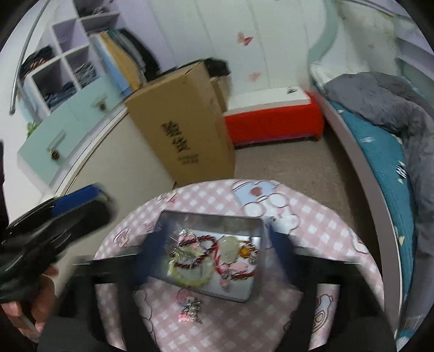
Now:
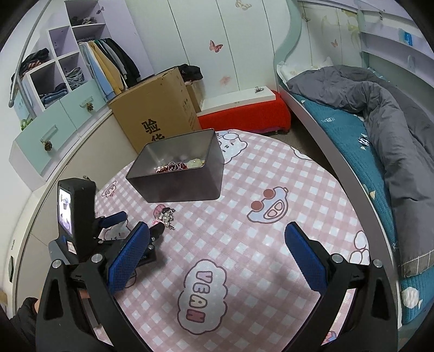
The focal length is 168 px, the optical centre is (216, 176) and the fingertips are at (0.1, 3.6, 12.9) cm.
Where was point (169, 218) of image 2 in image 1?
[195, 310]
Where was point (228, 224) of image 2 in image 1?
[262, 331]
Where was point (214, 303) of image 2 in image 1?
out of view
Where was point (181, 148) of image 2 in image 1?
[214, 224]
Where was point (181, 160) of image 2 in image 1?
[212, 231]
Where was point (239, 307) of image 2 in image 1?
out of view
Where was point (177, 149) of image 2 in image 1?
[208, 225]
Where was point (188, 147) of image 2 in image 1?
[223, 222]
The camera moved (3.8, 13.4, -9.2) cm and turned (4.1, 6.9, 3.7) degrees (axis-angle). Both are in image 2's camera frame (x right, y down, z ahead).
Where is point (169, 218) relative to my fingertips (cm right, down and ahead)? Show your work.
Match in image 1: (195, 310)
Lens distortion: too large to triangulate
Depth by eye ≈ 24.9 cm
Right of the camera ≈ -7.4 cm
Down from the camera ≈ 6.6 cm
From the fingertips = (right, down, depth) - fingertips = (-7.4, 6.6, 24.9) - (0.1, 3.6, 12.9) = (-7.5, 3.0, 12.0) cm
If I closed now, would that point be between the fingertips? no
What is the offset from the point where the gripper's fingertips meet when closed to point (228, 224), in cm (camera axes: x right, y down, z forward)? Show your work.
Match in image 1: (262, 331)
Lens distortion: too large to triangulate
Depth by eye ≈ 21.7 cm
Right of the camera = (x - centre x) * depth / focal length = (228 - 216) * 21.7 / 168 = 1.5 cm
Down from the camera = (y - centre y) * depth / focal length = (224 - 176) * 21.7 / 168 = 6.2 cm
From the fingertips = (right, down, depth) - fingertips = (1.5, 6.2, 21.7) - (0.1, 3.6, 12.9) = (1.4, 2.6, 8.8) cm
If I closed now, would that point be between the fingertips? no
